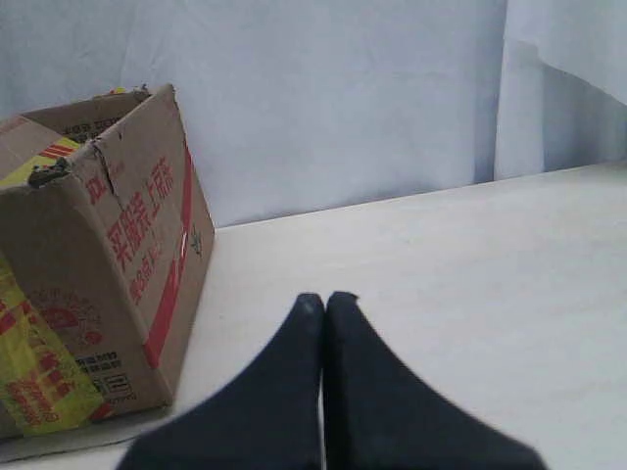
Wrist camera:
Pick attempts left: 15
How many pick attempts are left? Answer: 15 pick attempts
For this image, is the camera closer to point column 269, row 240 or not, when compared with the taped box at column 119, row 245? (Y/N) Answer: N.
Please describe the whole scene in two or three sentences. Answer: A brown cardboard box with red printing and yellow tape stands on the left side of a plain white surface. Behind it is a pale, whitish backdrop, and the dark tips of a gripper reach in from the bottom of the view. The rest of the surface is empty.
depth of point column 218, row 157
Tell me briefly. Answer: Seen from the camera, point column 218, row 157 lies at a depth of 65.6 cm.
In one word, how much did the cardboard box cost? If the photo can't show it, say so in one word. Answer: Unknown
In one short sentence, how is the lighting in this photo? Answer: The lighting is soft and even, with no harsh shadows.
